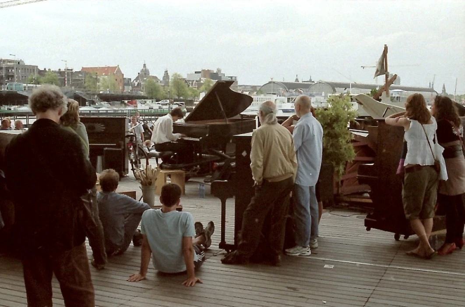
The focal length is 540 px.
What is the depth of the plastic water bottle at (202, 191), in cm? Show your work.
Opposite edges: (201, 183), (202, 198)
Actual size: about 22.6 cm
Size in the image = sqrt((202 - 201)^2 + (198 - 183)^2) = 15 px
Depth = focal length * actual size / size in the image = 540 * 22.6 / 15 = 813.6 cm
